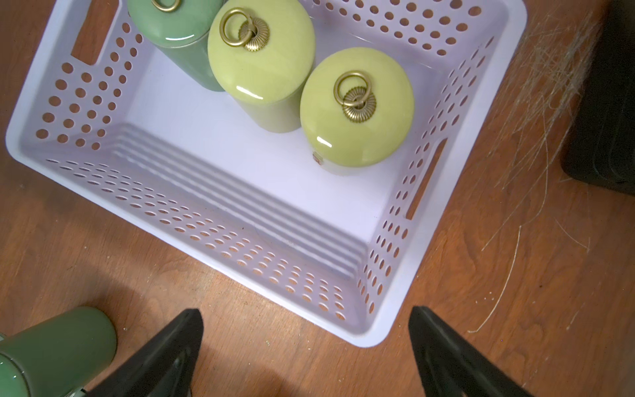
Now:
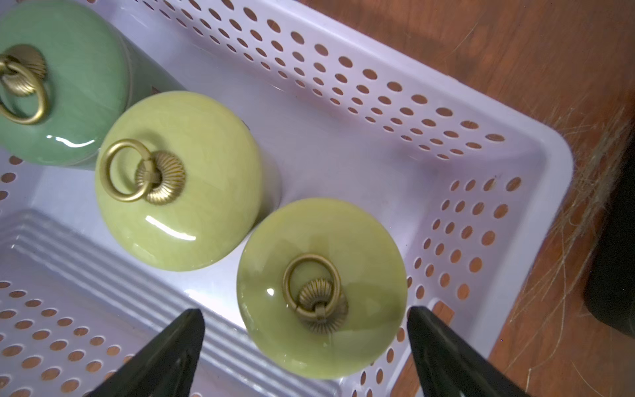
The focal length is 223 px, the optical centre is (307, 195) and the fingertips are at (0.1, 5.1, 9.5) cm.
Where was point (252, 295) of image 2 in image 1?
[311, 105]
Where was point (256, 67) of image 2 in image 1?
out of view
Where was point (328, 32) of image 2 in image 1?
out of view
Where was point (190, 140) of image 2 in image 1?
[274, 12]
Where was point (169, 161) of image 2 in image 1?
[261, 22]
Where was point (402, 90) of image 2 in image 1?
out of view
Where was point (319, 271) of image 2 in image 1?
[357, 82]
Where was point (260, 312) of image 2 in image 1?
[315, 116]
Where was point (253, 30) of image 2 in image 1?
out of view
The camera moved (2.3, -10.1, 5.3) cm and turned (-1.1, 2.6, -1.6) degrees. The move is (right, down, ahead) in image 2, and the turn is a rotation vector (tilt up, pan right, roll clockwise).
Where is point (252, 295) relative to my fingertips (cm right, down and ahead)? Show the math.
Same point in image 1: (311, 105)
Lens distortion: small
Without the rotation = (311, 105) rotated by (1.1, -2.6, 1.6) degrees = (303, 100)
Shift in y = 100 - 295 = -195 px
Pixels from centre = 100 - 195 = -95 px
Depth = (focal length * move down - pixels from centre * move ahead) / shift = (223 * (-10.1) - (-95) * 5.3) / (-195) = (-2252.3 - (-503.5)) / (-195) = -1748.8 / (-195) = 9.0 cm
Right of the camera ≈ -2.2 cm
Down from the camera ≈ 3.8 cm
From the fingertips = (right, down, depth) - fingertips = (-2.2, 3.8, 9.0) - (0.1, 5.1, 9.5) = (-2.3, -1.3, -0.5) cm
Would closing now pinch that exact spot? maybe
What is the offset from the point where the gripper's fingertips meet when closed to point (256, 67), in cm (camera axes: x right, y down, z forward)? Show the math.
Same point in image 1: out of view, so can't triangulate
Depth ≈ 17.6 cm
Right of the camera ≈ -4.1 cm
Down from the camera ≈ -9.4 cm
From the fingertips = (right, down, depth) - fingertips = (-4.1, -9.4, 17.6) - (0.1, 5.1, 9.5) = (-4.2, -14.5, 8.1) cm
Would closing now pinch that exact spot? no
